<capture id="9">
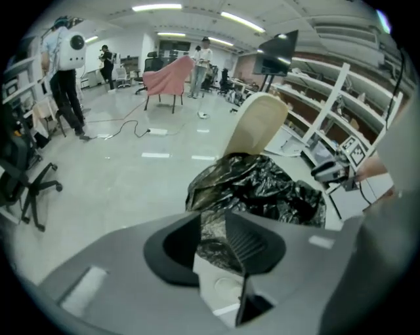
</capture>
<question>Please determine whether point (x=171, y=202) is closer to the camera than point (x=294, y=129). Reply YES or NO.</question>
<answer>YES.</answer>
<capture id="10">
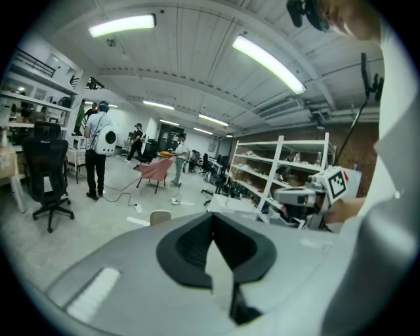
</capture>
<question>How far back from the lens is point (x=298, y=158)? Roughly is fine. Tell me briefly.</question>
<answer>1.6 m or so.</answer>
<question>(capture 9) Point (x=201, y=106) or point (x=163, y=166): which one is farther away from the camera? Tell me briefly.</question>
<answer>Point (x=201, y=106) is farther.</answer>
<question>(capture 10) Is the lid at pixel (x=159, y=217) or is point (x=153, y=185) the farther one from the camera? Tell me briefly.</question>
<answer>Point (x=153, y=185), by depth.</answer>
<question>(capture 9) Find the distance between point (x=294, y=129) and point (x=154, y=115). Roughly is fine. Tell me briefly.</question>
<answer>approx 3.3 m</answer>
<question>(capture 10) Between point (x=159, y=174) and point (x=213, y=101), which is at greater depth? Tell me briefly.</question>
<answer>It's point (x=213, y=101).</answer>
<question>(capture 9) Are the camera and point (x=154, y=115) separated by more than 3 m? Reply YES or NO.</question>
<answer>NO.</answer>
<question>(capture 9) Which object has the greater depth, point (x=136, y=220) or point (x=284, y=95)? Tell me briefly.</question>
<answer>Point (x=284, y=95) is further away.</answer>
